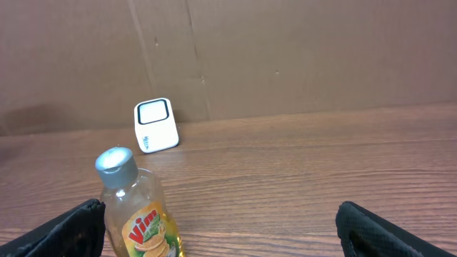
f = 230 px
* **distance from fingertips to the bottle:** 154 mm
